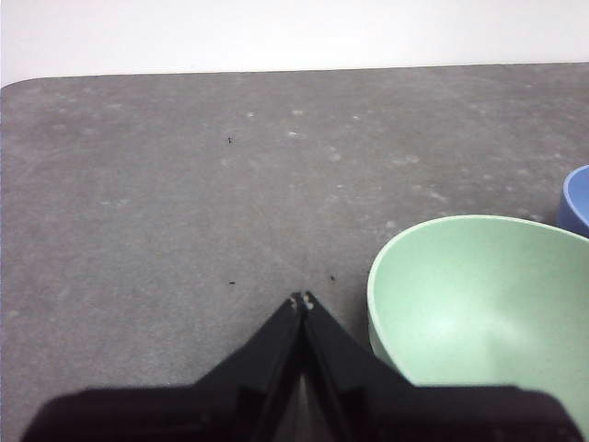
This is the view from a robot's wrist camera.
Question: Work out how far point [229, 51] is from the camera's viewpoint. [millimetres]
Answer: About 698 mm

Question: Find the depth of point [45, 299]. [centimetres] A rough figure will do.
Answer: About 29 cm

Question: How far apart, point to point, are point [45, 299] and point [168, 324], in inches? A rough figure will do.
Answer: About 4 in

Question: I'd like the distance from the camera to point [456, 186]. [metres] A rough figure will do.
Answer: About 0.42 m

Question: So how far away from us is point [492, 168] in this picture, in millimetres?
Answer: About 452 mm

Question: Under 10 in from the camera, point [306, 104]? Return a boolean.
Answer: False

